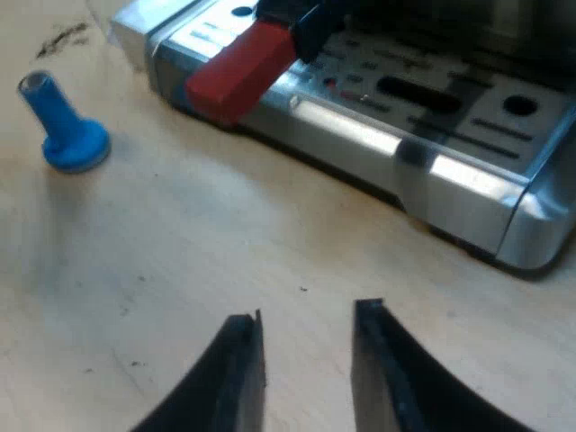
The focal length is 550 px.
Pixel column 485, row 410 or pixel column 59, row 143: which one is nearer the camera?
It looks like pixel column 485, row 410 is nearer.
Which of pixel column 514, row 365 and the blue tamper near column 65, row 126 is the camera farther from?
My answer is the blue tamper near column 65, row 126.
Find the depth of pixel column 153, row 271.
It's roughly 35.3 centimetres from the lens.
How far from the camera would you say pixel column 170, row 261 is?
Around 35.5 centimetres.
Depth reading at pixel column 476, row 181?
Somewhere near 28.7 centimetres.
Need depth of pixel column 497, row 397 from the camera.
Looks like 27.3 centimetres.
